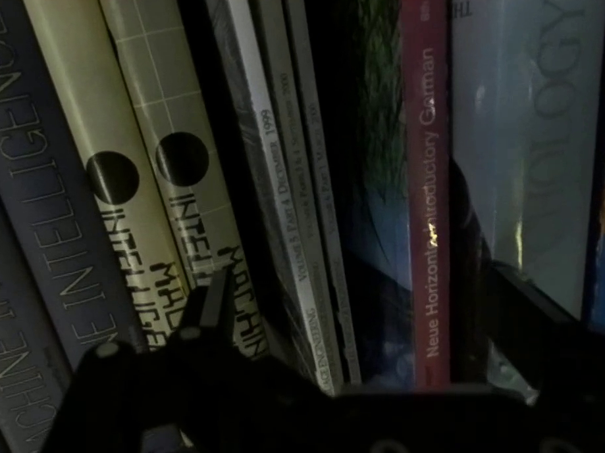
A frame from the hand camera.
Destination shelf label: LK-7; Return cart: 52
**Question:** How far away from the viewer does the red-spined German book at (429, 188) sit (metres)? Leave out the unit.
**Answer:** 0.172

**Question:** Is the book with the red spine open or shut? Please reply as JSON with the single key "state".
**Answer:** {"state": "shut"}

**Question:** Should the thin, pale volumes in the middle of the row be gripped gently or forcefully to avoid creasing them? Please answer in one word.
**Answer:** Gently

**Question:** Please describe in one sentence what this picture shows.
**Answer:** A dimly lit row of books and thin volumes stands with spines facing the camera, while dark gripper parts occupy the lower edge of the view.

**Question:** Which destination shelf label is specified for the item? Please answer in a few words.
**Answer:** Shelf label LK-7

